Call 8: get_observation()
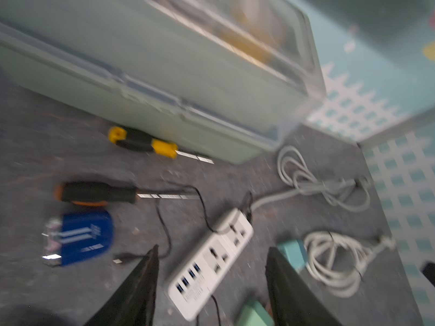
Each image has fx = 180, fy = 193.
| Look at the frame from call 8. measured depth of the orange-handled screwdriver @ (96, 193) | 0.237 meters |
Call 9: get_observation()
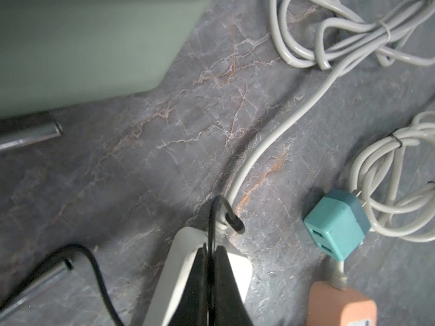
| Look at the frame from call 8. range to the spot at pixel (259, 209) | 0.383 meters |
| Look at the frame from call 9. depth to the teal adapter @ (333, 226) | 0.163 meters |
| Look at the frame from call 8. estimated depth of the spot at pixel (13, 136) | 0.239 meters |
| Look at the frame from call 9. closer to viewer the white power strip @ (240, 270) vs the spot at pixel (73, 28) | the spot at pixel (73, 28) |
